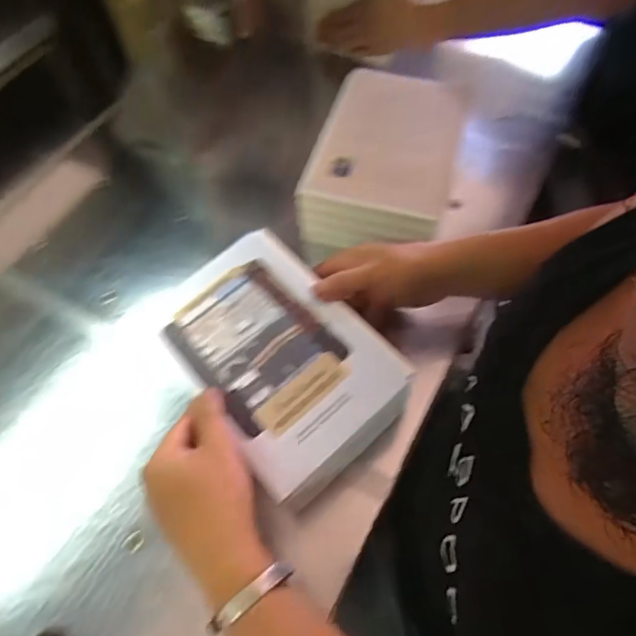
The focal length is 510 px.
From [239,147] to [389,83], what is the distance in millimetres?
225

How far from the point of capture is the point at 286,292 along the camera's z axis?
1.553 ft

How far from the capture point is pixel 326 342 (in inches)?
17.39

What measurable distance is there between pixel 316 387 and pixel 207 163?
1.393 feet

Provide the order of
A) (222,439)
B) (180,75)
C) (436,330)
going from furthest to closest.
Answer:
(180,75), (436,330), (222,439)

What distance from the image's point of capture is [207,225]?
0.780 m

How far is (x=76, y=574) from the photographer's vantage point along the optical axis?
1.471 feet

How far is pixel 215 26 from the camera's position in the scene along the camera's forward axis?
0.557 metres

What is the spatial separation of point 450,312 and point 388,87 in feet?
0.950

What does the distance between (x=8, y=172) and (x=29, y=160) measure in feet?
0.120

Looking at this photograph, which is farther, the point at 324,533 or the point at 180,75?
the point at 180,75

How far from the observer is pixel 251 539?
355 millimetres

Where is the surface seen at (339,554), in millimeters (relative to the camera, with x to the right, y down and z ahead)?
(19, 212, 459)

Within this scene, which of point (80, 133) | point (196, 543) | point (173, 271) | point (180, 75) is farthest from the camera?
point (173, 271)

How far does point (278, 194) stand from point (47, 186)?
0.356 m

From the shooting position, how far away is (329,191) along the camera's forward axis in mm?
533

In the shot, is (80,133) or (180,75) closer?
(180,75)

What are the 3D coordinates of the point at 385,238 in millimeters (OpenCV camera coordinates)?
(75, -88, 566)

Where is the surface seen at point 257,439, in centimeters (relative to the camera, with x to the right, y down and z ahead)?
(-4.9, 9.8, 41.2)

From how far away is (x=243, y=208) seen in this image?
2.567 feet

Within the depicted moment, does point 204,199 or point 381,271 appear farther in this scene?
point 204,199

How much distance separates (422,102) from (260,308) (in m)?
0.345

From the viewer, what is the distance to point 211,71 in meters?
0.622
